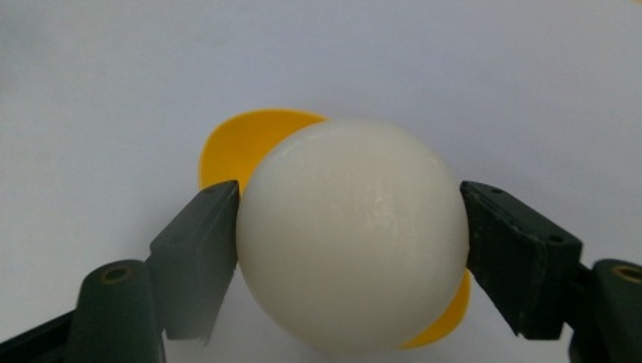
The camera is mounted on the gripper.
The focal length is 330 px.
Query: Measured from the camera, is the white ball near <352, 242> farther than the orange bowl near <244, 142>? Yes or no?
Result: no
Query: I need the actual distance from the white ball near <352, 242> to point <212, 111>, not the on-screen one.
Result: roughly 0.183 metres
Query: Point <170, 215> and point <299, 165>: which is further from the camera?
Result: point <170, 215>
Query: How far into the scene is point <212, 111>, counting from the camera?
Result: roughly 0.226 metres
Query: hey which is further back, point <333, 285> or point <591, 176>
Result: point <591, 176>
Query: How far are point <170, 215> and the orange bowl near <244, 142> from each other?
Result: roughly 0.081 metres
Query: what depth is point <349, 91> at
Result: roughly 0.218 metres
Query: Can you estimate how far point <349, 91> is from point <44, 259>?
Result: roughly 0.219 metres
